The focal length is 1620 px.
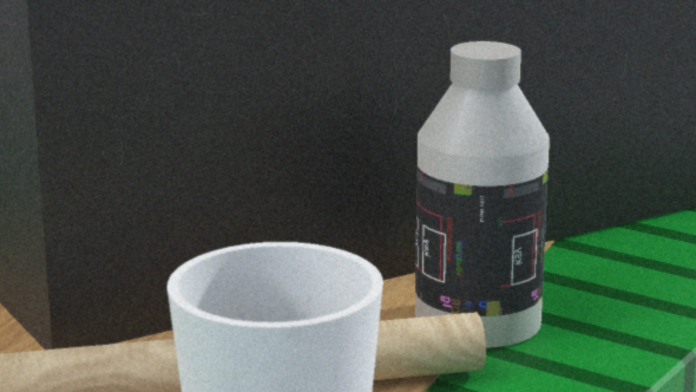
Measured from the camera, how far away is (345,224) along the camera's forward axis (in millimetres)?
759

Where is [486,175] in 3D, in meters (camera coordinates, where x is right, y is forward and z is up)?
(0.058, 0.682, 0.009)

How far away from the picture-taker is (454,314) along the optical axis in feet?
2.235

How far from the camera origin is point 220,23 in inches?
27.33

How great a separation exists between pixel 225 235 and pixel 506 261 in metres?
0.127

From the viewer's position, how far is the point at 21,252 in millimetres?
713

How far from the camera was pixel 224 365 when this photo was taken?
18.50 inches

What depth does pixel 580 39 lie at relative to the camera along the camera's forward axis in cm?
79.9

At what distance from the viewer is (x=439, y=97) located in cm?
76.5

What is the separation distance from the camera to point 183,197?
0.711m

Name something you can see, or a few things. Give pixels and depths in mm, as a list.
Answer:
- bottle (483, 198): 686 mm

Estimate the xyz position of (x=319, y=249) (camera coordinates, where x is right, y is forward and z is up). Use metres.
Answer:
(-0.009, 0.516, -0.017)
